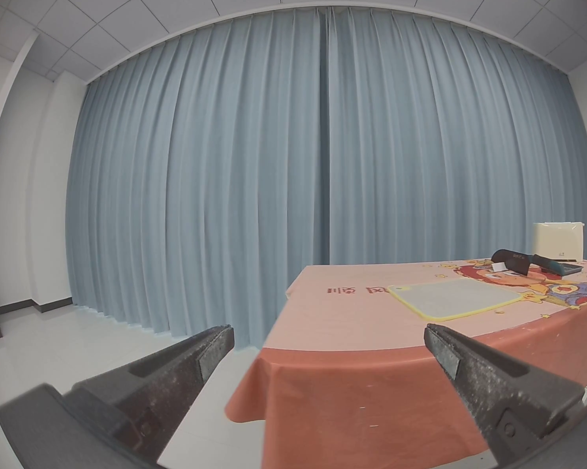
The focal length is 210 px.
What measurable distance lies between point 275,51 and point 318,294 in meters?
1.778

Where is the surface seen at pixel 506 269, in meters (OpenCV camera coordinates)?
(0.652, 0.118, 0.427)

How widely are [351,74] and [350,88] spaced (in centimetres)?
12.8

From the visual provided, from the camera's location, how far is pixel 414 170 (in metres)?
1.129

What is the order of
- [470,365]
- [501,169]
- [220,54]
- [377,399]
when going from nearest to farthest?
1. [470,365]
2. [377,399]
3. [501,169]
4. [220,54]

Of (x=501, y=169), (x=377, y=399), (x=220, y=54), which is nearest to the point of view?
(x=377, y=399)

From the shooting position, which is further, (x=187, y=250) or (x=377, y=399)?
(x=187, y=250)

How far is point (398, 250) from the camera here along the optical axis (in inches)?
45.94

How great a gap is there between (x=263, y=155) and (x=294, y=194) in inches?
13.24

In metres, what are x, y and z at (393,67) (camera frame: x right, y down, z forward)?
(0.696, -1.234, 1.113)

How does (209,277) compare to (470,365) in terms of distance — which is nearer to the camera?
(470,365)

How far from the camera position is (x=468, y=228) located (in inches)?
42.06

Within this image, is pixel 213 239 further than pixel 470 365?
Yes

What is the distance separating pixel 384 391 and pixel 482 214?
4.975 ft

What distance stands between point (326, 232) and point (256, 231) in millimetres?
447

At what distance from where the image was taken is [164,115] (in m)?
1.432

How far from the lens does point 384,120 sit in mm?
1148

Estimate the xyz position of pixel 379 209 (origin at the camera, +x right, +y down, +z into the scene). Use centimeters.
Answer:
(53.7, -15.5, 120.4)

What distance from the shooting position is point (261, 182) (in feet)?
4.263

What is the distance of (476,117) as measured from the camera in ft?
3.298

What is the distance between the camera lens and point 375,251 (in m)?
1.224

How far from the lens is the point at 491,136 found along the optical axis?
98.9cm

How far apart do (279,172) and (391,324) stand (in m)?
1.150
